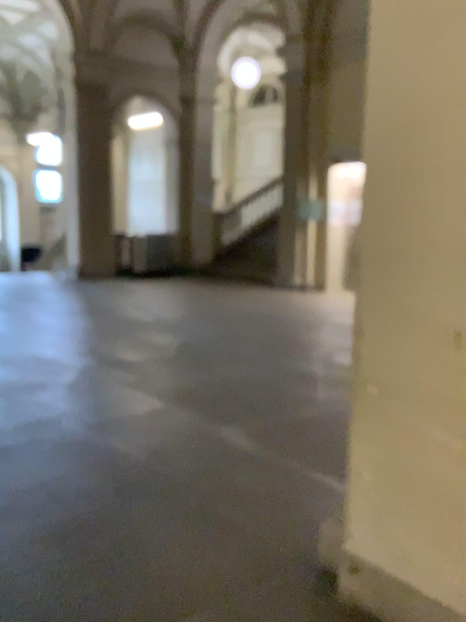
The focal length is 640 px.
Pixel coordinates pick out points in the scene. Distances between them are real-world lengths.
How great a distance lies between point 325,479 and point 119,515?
1249mm

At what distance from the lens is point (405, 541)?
238 centimetres

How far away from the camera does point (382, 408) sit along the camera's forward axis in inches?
95.3

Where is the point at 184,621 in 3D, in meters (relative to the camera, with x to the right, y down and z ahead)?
(-0.19, 1.19, 2.47)

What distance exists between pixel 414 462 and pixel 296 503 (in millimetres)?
1327

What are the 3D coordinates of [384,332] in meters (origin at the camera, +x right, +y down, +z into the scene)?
(0.56, 0.08, 2.38)

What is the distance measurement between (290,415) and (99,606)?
2.59 m

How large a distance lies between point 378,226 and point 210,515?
70.9 inches

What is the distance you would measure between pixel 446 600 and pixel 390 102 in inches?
69.2

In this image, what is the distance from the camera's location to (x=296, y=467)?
3976 millimetres

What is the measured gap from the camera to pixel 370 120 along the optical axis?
236 cm

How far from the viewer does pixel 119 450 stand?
4168mm

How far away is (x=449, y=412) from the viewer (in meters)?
2.19

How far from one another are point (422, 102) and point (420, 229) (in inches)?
16.8

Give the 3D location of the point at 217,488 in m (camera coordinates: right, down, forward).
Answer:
(-0.09, 1.01, 3.65)

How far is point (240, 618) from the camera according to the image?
2.50 m

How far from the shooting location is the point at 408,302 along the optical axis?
2.29m

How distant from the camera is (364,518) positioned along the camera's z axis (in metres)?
2.53
